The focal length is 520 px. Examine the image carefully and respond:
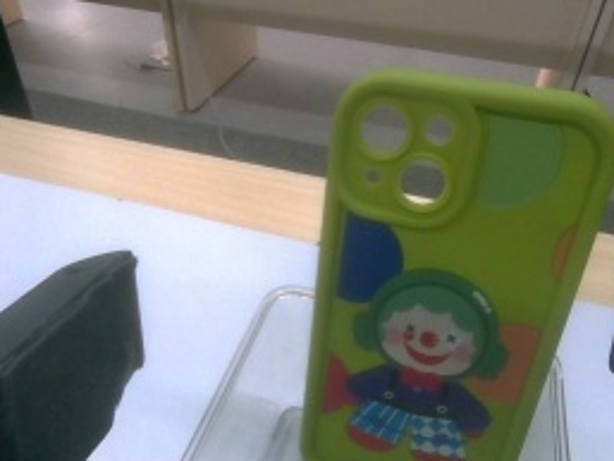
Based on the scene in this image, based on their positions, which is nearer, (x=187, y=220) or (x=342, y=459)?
(x=342, y=459)

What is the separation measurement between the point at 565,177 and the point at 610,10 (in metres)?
1.397

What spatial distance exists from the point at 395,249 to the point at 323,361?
51 millimetres

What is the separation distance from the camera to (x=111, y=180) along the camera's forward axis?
400 millimetres

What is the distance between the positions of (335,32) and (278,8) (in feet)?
0.590

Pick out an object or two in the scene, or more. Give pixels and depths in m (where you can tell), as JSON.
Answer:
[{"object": "lime-green phone case", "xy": [462, 309], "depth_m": 0.156}, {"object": "clear ribbed rack", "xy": [232, 426]}]

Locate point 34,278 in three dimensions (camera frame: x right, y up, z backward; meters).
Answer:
(-0.151, -0.027, -0.293)

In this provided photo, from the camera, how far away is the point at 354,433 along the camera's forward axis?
0.613ft

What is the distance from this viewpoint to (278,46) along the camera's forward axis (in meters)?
2.296

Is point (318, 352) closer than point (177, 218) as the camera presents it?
Yes

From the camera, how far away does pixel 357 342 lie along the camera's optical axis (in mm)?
172

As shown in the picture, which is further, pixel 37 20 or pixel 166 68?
pixel 37 20

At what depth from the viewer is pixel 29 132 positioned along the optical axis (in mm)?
455

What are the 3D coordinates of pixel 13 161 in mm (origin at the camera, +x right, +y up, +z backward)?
(-231, 54, -417)

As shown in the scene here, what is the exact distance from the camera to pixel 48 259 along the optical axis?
30.5 cm

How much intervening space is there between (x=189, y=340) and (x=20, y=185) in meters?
0.190

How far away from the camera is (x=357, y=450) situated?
0.189 m

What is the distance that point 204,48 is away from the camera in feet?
5.787
